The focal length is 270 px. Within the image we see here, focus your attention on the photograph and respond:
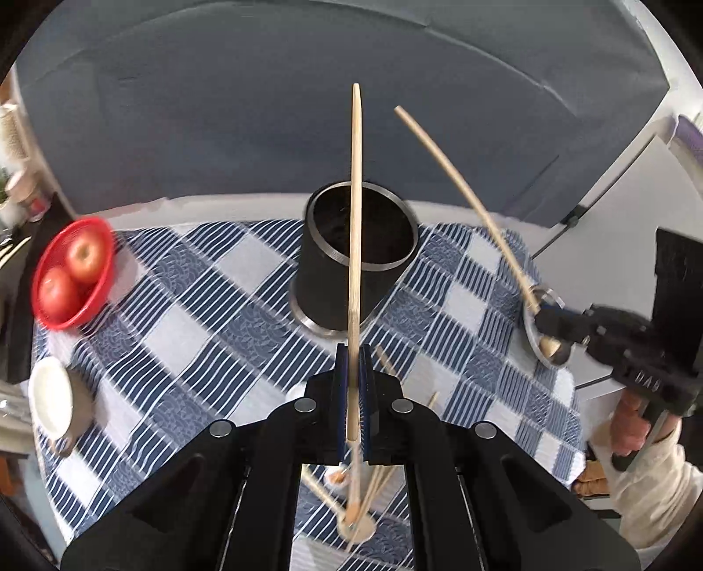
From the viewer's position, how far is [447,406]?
31.8 centimetres

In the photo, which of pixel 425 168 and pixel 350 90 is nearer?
pixel 350 90

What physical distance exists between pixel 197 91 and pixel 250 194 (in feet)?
0.654

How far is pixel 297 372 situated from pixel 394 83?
37.2 cm

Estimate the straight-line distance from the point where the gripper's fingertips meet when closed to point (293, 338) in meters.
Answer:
0.201

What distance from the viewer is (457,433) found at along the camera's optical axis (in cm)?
6.6

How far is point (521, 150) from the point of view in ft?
1.182

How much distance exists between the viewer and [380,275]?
8.26 inches

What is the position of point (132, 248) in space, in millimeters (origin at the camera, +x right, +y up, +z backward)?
(-335, 59, -311)

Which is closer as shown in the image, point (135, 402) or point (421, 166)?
point (135, 402)

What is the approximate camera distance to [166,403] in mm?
237

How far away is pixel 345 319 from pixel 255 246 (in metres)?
0.176

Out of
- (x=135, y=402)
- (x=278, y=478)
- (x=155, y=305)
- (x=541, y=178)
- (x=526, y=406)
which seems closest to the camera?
(x=278, y=478)

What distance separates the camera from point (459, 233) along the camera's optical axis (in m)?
0.477

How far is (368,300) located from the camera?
25.8 centimetres

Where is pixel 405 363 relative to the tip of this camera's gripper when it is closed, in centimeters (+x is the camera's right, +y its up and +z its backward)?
(7.3, -6.5, -20.5)

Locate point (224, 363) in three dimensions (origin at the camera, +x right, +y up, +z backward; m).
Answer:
(-0.146, -0.090, -0.281)

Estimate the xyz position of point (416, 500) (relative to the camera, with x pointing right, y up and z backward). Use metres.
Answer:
(0.015, -0.048, -0.045)

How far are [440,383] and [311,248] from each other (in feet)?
0.825

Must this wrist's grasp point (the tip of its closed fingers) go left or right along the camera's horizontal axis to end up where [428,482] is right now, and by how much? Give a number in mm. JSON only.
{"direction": "right", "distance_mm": 18}

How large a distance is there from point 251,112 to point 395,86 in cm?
18.3

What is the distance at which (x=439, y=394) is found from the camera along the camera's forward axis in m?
0.324

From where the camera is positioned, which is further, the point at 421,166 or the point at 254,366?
the point at 421,166

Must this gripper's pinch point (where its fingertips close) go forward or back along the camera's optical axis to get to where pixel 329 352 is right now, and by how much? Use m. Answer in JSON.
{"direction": "forward", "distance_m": 0.190}

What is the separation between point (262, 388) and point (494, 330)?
358 mm

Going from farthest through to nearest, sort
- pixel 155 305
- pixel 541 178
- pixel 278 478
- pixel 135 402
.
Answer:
1. pixel 541 178
2. pixel 155 305
3. pixel 135 402
4. pixel 278 478

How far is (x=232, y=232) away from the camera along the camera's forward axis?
366 millimetres
